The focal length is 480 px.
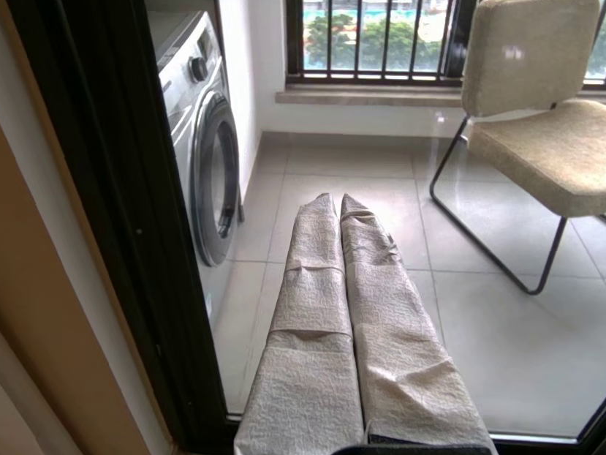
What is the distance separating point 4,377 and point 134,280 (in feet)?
0.818

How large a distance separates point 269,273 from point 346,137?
86.0 centimetres

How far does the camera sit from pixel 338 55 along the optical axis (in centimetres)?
213.0

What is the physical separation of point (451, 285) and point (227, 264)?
757mm

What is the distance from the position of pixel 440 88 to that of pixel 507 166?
729 mm

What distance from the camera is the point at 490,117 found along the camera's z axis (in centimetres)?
177.4

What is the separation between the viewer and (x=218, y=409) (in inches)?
44.49

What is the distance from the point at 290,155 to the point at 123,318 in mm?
1441

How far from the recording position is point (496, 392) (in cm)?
132.2

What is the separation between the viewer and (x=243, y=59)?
180.8cm

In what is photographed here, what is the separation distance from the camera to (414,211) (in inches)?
74.78

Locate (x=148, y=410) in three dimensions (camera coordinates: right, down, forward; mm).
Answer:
(-326, 388, 986)

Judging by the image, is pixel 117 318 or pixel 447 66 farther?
pixel 447 66

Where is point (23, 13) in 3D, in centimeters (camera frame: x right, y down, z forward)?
(-31.9, -24.4, 54.5)

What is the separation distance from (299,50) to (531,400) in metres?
1.629

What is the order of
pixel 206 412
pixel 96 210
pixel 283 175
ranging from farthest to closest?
pixel 283 175
pixel 206 412
pixel 96 210

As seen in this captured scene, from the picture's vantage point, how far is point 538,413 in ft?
4.152

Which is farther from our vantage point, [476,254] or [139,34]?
[476,254]

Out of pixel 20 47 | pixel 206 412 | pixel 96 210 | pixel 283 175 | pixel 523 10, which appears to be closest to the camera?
pixel 20 47

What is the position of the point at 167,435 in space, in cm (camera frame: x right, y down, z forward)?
(-31.7, 48.8, 109.1)

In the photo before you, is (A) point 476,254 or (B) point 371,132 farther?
(B) point 371,132

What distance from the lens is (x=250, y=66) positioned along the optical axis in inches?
76.82

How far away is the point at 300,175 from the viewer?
206.9cm
